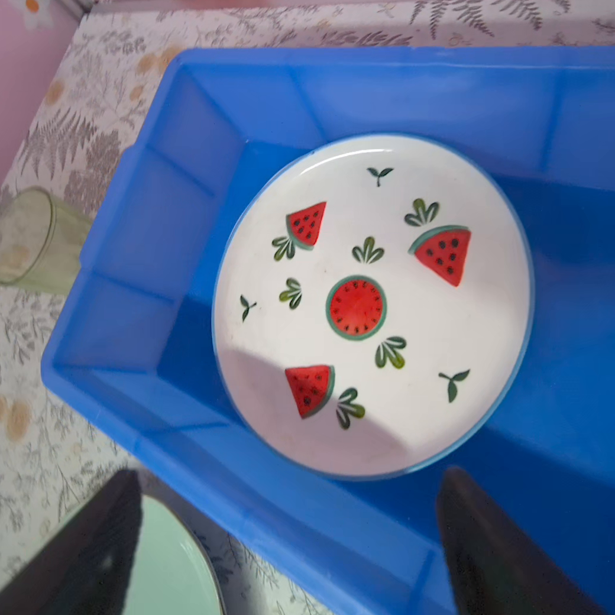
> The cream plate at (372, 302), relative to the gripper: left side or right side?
Right!
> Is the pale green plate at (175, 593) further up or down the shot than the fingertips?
In the shot, the pale green plate at (175, 593) appears further down.
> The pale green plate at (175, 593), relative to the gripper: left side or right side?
Left!
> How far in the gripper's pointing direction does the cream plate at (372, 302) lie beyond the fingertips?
The cream plate at (372, 302) is 15 cm ahead.
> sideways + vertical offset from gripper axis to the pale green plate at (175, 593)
It's 8 cm to the left and 24 cm down.
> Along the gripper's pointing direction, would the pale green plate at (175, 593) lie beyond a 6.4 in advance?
No
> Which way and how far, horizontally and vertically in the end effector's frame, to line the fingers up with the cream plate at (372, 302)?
In gripper coordinates, pointing the fingers straight at the cream plate at (372, 302) calls for a shift of 5 cm to the right and 4 cm down.
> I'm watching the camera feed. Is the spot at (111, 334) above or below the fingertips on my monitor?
In the photo, the spot at (111, 334) is above the fingertips.
